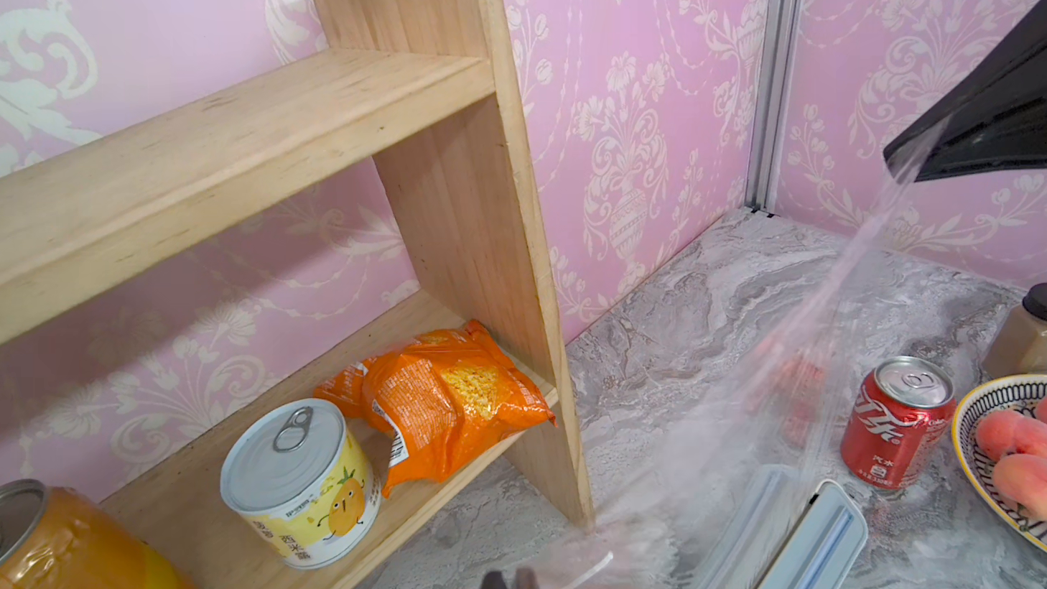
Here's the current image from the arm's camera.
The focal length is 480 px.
<question>Would a gripper nudging the spice jar straight to the image's vertical midline push it right or left?</question>
<answer>Left</answer>
<question>To hold on to the spice jar with a single half-width crop, which side should I cut away, right or left?</question>
<answer>Left</answer>
